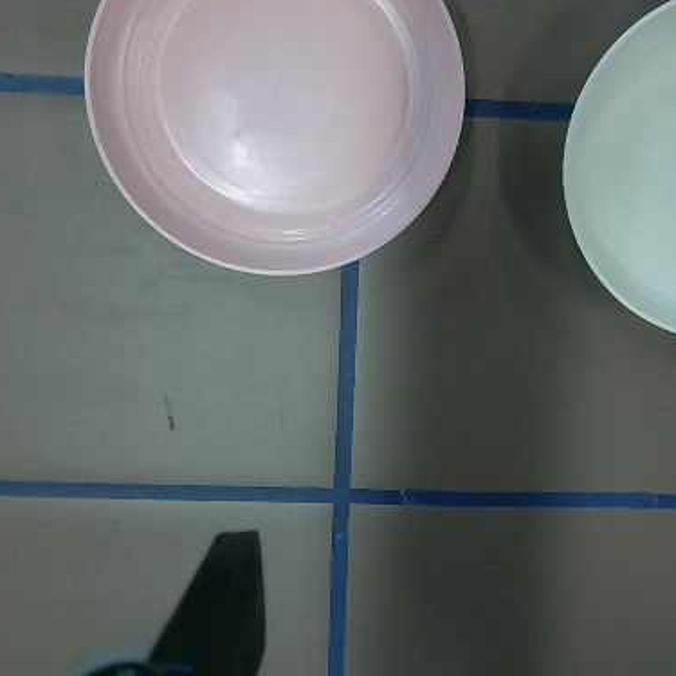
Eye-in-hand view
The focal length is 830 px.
Query: Teleop check — nudging the hand 17 cm forward, would it still be short of the pink plate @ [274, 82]?
Result: Yes.
Query: Should the end effector go left or right so it's aligned with the pink plate?
Result: Left.
Query: Vertically, in the gripper's view, how far is the pink plate from the jaws' center line?
Result: Up 11.7 cm.
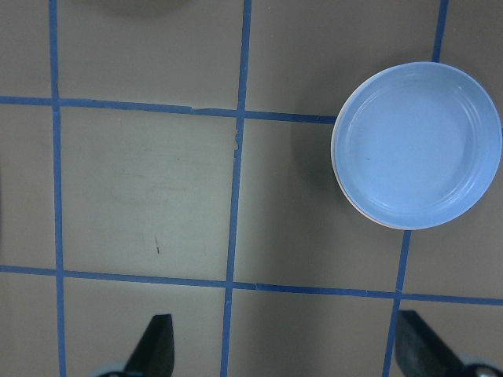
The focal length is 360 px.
Query: Teleop check — nudging the hand 50 cm forward, would it still be short of the light blue plate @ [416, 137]?
Result: No.
Query: Should the end effector go left or right so it's aligned with the light blue plate?
Result: Right.
Query: Vertically, in the gripper's view, how far is the light blue plate from the jaws' center line?
Result: Up 9.3 cm.
